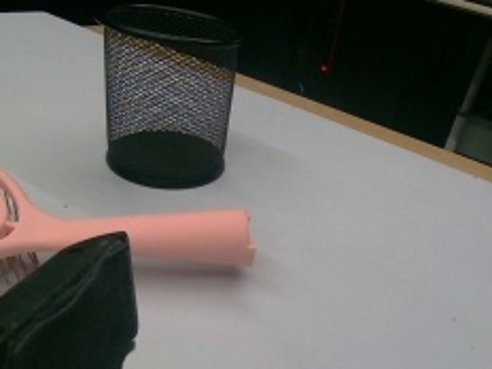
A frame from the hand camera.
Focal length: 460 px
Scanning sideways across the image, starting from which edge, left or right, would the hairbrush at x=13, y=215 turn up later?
Right
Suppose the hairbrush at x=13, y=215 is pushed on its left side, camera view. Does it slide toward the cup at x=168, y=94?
Yes
